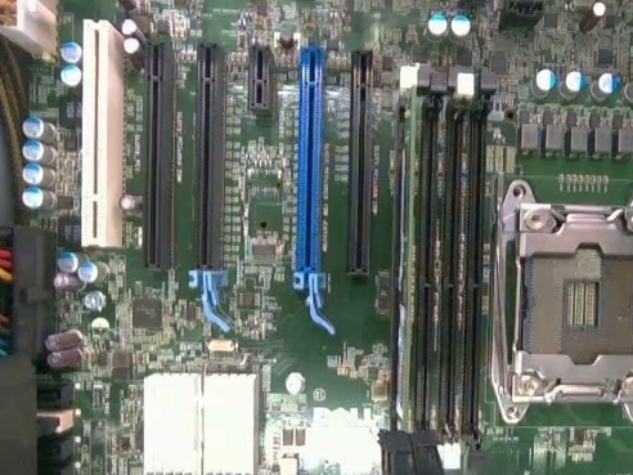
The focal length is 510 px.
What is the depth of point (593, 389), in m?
0.215
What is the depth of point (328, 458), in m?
0.215
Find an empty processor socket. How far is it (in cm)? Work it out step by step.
Position in the image: (583, 298)
Endpoints: (585, 205), (585, 403)
Span in pixels = 403 − 205 = 198 px
Real span ≈ 8.4 cm
Distance = focal length × real span / span in pixels = 510 × 8.4 / 198 = 21.6 cm
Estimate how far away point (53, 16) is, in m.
0.198
